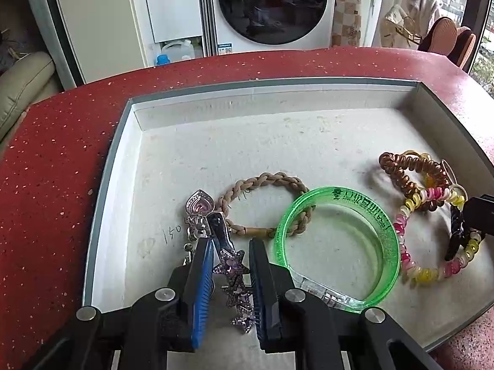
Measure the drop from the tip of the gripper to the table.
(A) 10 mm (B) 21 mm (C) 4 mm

B

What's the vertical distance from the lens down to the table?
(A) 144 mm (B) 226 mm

A

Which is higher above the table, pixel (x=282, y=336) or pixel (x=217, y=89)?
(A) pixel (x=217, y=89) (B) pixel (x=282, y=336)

B

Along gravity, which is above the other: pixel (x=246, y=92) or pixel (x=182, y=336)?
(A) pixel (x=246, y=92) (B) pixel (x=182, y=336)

B

